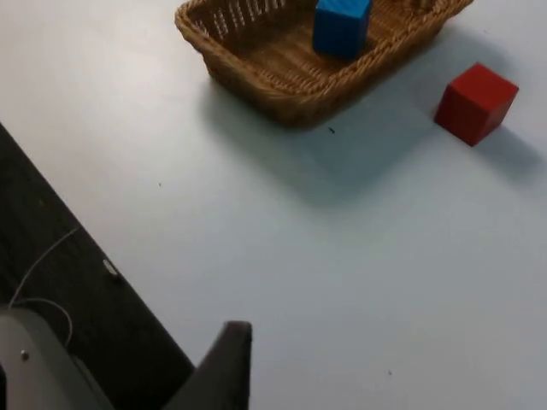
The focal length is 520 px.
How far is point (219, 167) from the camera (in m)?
0.49
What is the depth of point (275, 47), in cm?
58.1
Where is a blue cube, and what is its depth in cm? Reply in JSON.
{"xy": [340, 25], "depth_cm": 54.0}
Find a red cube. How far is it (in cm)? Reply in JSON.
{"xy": [477, 100], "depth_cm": 47.9}
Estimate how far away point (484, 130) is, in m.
0.50
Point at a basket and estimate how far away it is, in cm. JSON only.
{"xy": [253, 43], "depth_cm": 58.6}
